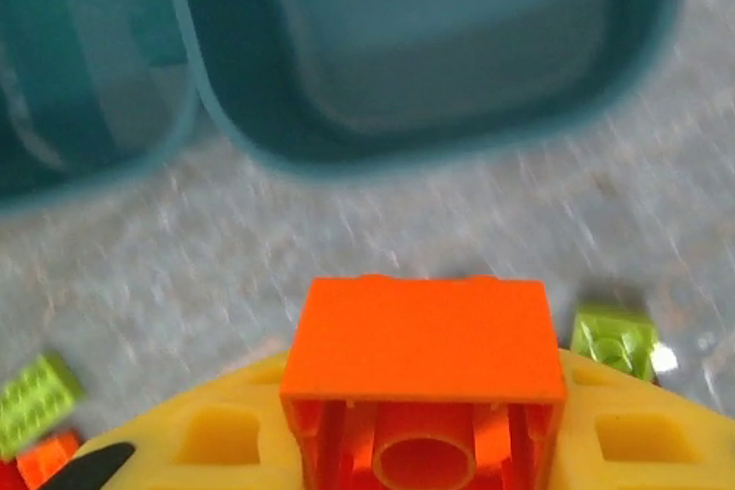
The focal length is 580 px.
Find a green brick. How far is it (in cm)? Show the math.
Position in the image: (44, 389)
Edge pixels: (8, 383), (46, 430)
Span in the image = sqrt((46 - 8)^2 + (430 - 383)^2) = 60 px
True span: about 3.3 cm
Depth = focal length * true span / span in the image = 580 * 3.3 / 60 = 31.9 cm
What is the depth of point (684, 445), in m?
0.063
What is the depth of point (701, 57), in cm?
23.2
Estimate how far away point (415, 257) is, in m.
0.267
